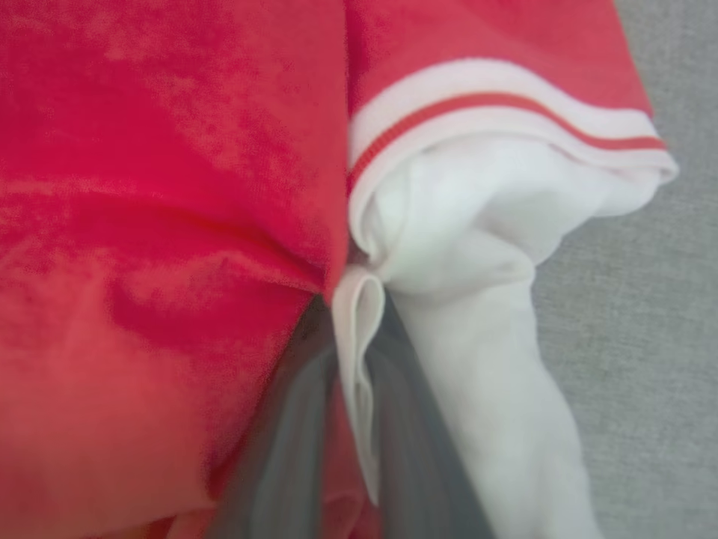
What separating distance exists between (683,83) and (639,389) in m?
0.09

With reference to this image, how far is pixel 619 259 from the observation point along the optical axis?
3.95 inches

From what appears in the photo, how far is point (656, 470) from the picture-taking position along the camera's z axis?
11.4 centimetres

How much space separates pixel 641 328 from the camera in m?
0.10

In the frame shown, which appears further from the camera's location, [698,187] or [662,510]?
[662,510]

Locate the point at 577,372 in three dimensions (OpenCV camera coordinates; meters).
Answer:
(0.064, 0.030, 0.107)

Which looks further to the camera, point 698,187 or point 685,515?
point 685,515

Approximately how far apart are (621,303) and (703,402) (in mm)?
45

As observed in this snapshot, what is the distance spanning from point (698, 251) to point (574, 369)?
0.05 metres

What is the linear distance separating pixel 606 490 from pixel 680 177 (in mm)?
99

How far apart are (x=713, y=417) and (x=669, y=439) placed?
0.052 ft

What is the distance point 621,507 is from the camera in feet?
0.39

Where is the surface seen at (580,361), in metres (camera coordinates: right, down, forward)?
(0.065, 0.027, 0.106)

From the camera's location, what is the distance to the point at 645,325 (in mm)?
104

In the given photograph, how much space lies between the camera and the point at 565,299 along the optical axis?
0.336ft

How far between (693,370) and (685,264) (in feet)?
0.11

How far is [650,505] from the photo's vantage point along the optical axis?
0.12 meters

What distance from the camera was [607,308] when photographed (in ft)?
0.34

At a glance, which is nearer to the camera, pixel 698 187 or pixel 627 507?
pixel 698 187

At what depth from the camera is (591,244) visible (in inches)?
3.92

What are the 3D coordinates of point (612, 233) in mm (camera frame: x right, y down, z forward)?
(70, -10, 99)
